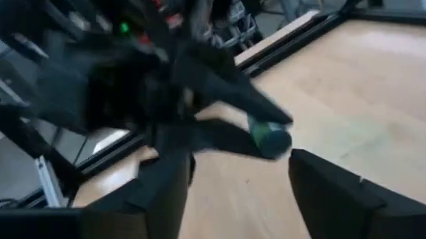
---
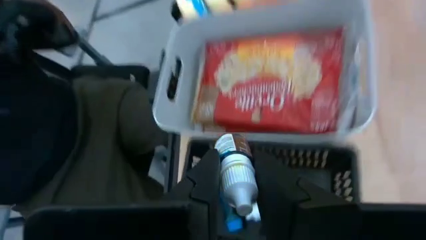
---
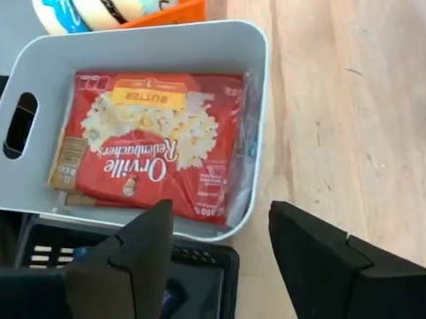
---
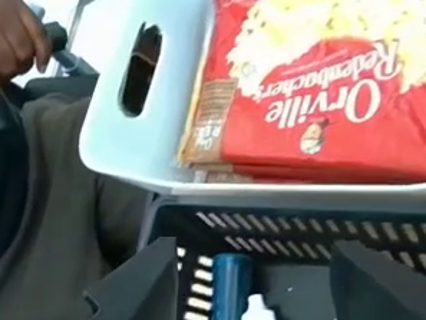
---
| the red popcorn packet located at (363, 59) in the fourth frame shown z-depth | 7 inches |
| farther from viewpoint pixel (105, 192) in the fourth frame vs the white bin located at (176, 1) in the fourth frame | pixel (105, 192) in the fourth frame |
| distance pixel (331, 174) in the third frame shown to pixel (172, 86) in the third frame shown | 5 inches |
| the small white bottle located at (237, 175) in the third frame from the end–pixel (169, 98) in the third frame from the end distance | 7 inches |
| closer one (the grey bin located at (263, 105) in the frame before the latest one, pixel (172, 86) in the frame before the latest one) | the grey bin located at (263, 105) in the frame before the latest one |
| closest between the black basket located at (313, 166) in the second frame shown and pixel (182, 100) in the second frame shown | the black basket located at (313, 166) in the second frame shown |
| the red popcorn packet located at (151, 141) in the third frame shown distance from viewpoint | 8 inches |
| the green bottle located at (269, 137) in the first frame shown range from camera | 6 inches |
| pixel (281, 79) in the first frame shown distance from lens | 19 inches |
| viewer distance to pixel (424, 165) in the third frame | 8 inches |
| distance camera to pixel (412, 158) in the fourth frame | 7 inches |
